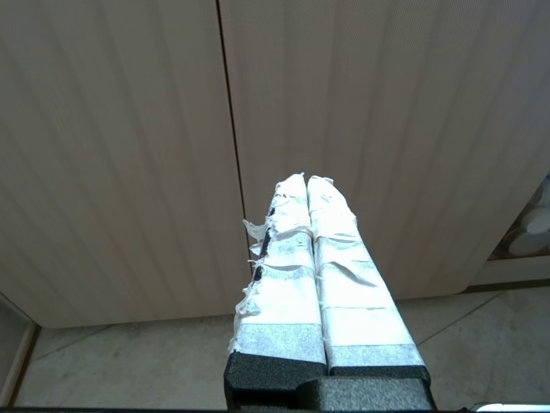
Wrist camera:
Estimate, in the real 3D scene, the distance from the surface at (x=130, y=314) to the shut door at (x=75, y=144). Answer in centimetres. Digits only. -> 40.5
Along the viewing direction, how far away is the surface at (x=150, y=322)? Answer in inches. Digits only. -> 30.6
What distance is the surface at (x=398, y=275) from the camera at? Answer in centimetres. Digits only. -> 68.1
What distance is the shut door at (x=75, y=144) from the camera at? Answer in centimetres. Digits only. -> 40.3
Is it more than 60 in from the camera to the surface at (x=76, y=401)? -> no
